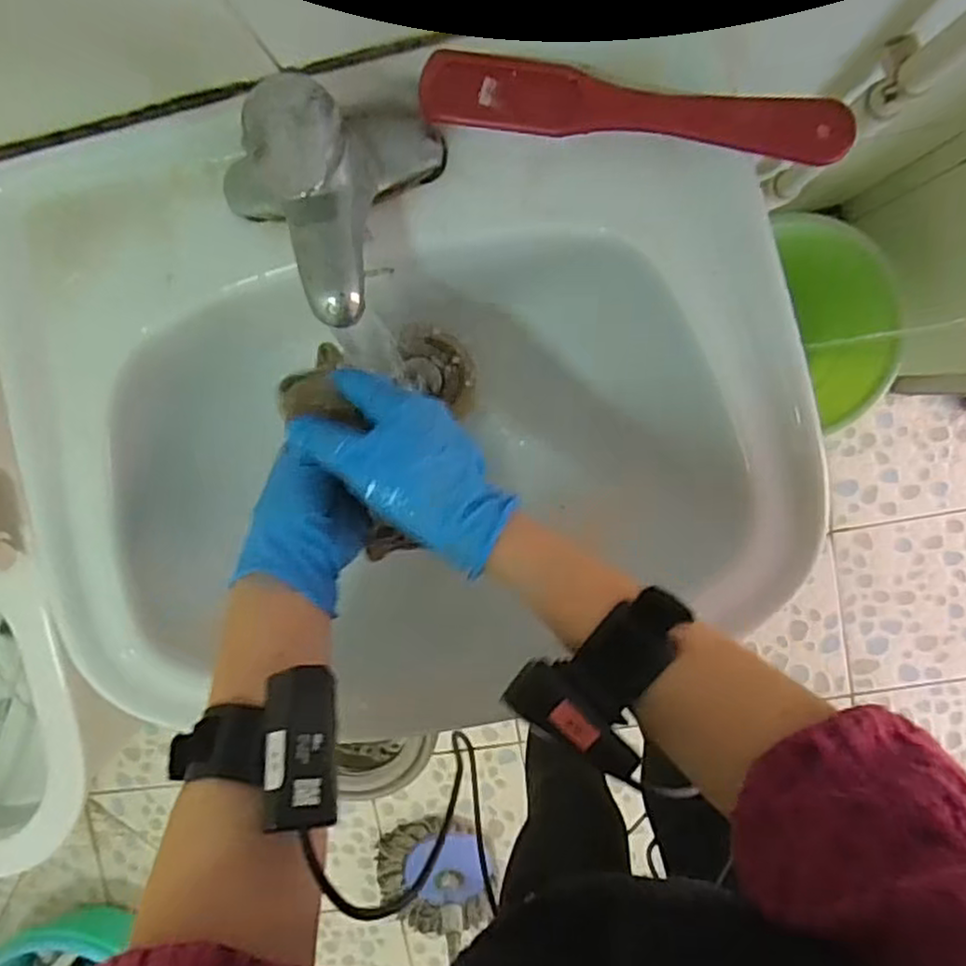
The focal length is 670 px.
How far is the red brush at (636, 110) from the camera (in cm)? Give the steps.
Edges: (418, 85), (855, 132)
True size across the view ≈ 23.4 cm
Apparent size = √((855 - 418)² + (132 - 85)²) = 440 px
Depth = focal length · true size / apparent size = 670 · 23.4 / 440 = 35.6 cm
